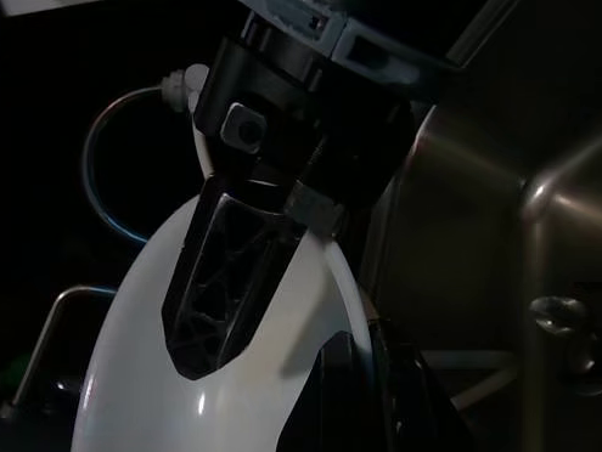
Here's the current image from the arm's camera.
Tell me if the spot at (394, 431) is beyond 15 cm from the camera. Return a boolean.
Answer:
false
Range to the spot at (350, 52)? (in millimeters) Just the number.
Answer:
105
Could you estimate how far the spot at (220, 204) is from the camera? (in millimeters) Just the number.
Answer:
116
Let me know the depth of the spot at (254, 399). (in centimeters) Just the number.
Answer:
16.1
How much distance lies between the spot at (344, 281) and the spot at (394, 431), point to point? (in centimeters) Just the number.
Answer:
3.5
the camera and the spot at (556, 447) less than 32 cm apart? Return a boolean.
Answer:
false
